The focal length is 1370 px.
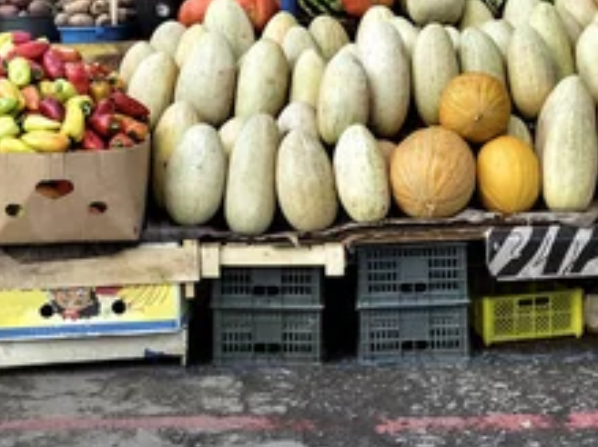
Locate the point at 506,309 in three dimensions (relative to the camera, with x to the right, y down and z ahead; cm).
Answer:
(86, 36, 562)

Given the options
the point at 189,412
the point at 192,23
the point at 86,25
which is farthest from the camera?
the point at 86,25

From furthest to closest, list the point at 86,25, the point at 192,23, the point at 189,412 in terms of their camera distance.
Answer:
the point at 86,25, the point at 192,23, the point at 189,412

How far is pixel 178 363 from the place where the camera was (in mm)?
5577

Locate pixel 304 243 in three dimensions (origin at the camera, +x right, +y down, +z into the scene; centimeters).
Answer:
(2, 8, 531)

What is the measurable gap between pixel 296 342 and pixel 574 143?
1.37 metres

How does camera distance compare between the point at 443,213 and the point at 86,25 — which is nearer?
the point at 443,213

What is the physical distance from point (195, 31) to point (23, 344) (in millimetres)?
1746

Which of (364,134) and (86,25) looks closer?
(364,134)

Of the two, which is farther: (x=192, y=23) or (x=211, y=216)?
(x=192, y=23)

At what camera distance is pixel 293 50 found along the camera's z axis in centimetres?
617

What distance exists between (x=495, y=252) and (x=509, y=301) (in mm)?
376

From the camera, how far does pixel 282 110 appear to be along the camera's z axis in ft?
19.5

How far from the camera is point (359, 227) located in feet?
17.6

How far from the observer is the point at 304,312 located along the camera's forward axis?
5.46m

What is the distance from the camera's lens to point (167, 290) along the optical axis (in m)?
5.41

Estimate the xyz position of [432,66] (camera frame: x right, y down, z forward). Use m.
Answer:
(0.57, -0.67, 5.76)

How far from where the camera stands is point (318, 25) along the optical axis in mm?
6416

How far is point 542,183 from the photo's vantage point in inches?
216

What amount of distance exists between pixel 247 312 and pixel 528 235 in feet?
3.78

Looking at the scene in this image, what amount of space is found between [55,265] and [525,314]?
1.89m

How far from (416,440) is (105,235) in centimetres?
143

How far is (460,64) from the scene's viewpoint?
587 centimetres
